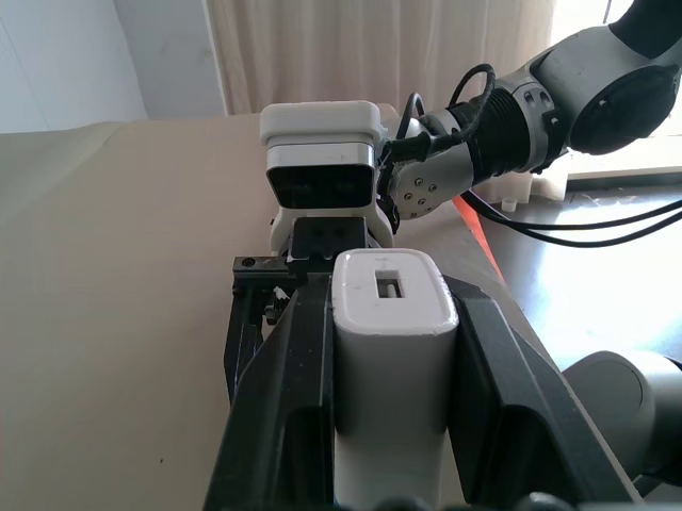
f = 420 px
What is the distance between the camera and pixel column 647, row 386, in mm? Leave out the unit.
300
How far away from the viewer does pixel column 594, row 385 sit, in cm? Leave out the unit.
33.6
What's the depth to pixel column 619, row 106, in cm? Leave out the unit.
26.2
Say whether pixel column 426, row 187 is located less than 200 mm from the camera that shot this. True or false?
False
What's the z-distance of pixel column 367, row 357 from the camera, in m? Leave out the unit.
0.072
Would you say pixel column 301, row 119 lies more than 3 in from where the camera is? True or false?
True
